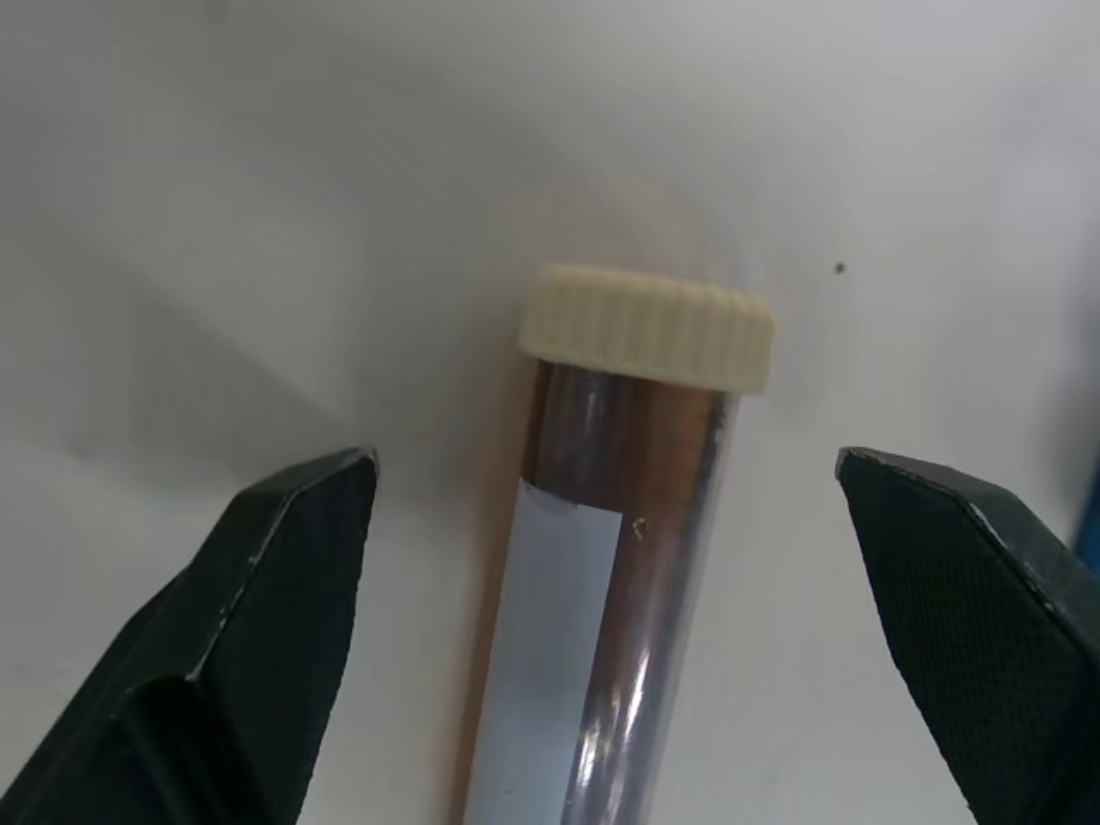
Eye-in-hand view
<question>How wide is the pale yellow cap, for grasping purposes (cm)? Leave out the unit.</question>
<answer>1.4</answer>
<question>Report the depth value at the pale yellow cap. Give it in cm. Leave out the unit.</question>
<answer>9.2</answer>
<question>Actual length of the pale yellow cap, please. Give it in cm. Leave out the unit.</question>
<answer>3.7</answer>
